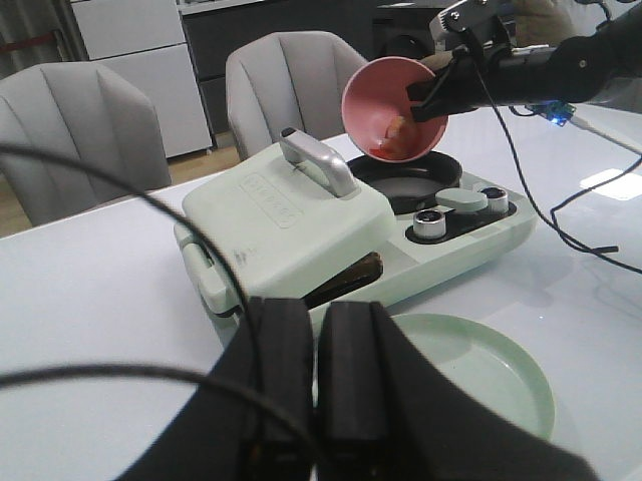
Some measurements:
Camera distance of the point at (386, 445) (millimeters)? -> ~79 millimeters.
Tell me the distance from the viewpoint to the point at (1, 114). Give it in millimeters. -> ~1429 millimeters.
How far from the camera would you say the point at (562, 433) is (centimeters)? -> ~36.5 centimeters.
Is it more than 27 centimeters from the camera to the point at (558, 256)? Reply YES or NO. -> YES.
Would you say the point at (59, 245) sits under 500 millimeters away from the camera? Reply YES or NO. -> NO.
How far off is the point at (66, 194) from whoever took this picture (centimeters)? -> ~159.5 centimeters.
